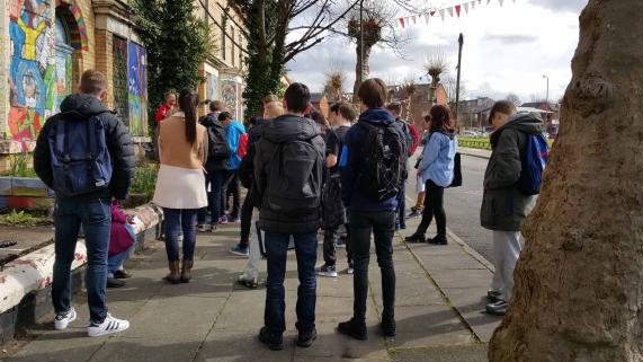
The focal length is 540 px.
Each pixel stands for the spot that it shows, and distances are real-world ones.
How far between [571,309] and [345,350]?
1.97 meters

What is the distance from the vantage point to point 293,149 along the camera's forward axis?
3.85m

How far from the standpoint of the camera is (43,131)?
12.8ft

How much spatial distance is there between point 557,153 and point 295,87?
2147 millimetres

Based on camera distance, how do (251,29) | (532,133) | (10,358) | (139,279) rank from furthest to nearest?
1. (251,29)
2. (139,279)
3. (532,133)
4. (10,358)

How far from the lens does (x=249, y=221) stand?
6.56 meters

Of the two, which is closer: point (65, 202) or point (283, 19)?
point (65, 202)

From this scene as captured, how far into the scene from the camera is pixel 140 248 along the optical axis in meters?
6.61

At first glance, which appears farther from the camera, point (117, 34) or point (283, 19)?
point (283, 19)

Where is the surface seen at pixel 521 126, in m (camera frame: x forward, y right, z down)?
(4.58, 1.69, -0.46)

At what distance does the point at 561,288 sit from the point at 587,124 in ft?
2.30

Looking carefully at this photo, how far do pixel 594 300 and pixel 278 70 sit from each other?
46.8 ft

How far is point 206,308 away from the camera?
4738 mm

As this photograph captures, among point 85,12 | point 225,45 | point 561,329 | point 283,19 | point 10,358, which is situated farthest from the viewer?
point 225,45

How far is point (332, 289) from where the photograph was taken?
5424 millimetres

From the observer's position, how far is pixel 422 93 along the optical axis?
70305 millimetres

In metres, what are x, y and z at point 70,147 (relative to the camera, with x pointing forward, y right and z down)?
(3.87, -1.78, -0.24)

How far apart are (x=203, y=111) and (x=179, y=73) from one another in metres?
5.13

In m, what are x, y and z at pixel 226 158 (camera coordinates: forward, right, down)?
(7.87, -1.37, -0.33)

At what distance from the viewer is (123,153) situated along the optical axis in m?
4.04

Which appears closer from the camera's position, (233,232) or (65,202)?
(65,202)

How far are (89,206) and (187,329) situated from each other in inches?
47.0

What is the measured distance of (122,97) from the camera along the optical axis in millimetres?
12252
